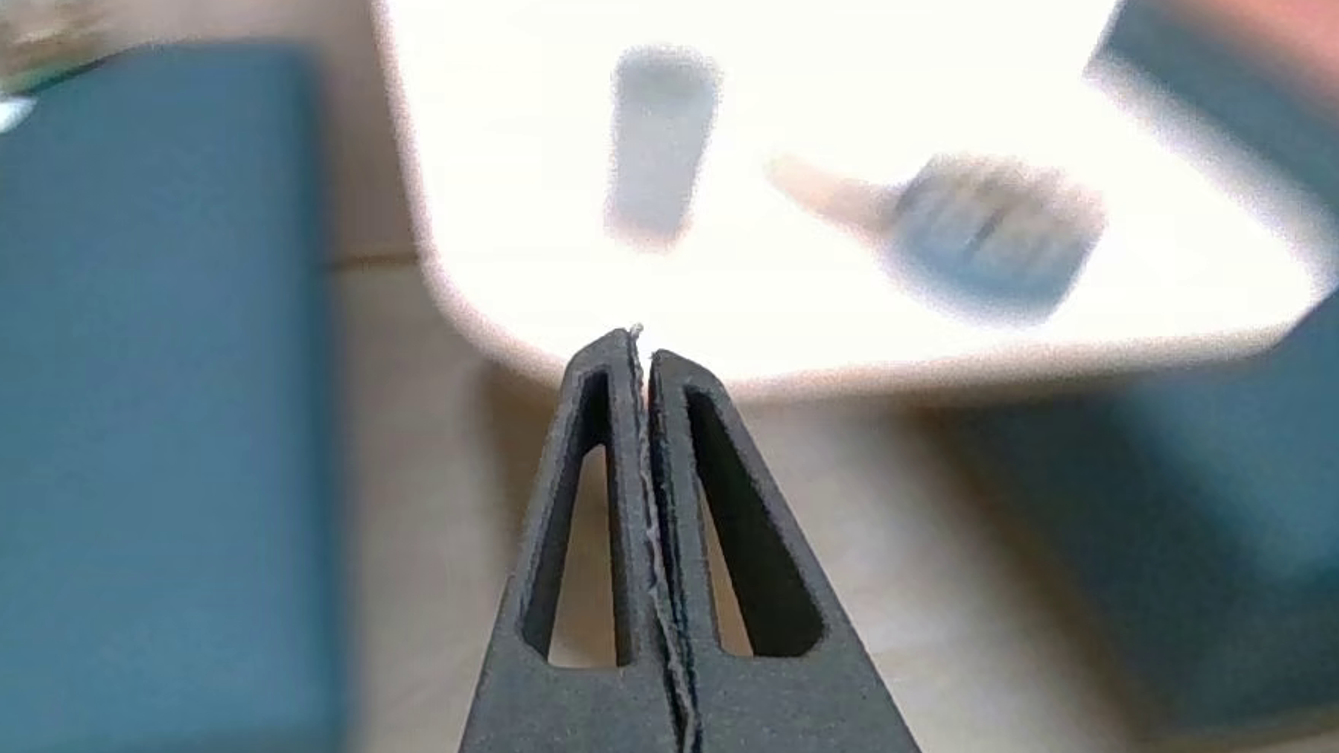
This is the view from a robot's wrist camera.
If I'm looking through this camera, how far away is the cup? About 60.8 centimeters.
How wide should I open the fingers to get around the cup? I'd put it at 5.7 centimeters.
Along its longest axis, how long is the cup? I'd say 12.0 centimeters.
